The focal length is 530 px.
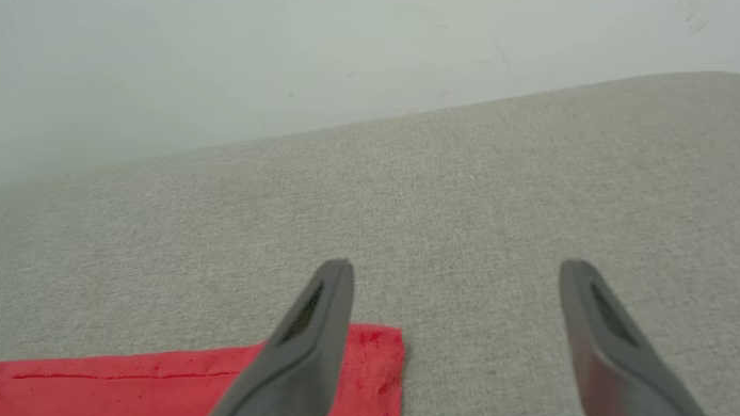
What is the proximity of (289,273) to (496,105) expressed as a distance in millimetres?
225

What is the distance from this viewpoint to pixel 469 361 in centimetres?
21.1

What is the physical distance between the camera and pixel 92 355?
264mm

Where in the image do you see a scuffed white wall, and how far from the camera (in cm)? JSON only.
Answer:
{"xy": [196, 5], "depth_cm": 54.7}

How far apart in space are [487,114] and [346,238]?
0.17 metres

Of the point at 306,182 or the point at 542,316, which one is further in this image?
the point at 306,182

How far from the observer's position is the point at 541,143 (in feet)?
1.12

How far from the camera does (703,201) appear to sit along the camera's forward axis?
0.26 meters

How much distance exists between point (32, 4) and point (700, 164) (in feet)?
1.97

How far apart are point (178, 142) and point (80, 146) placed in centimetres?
10.7

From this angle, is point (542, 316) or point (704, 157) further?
point (704, 157)

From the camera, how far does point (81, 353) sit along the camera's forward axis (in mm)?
267

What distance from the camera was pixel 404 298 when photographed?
0.813ft

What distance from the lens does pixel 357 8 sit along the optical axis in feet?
1.77

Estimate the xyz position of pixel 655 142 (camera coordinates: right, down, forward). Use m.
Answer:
(0.181, -0.043, 0.315)

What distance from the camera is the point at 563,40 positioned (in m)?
0.54

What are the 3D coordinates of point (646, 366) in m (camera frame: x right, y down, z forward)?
(0.042, 0.024, 0.073)

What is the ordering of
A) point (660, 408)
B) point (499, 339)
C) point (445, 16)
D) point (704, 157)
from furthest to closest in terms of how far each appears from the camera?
point (445, 16) > point (704, 157) > point (499, 339) > point (660, 408)
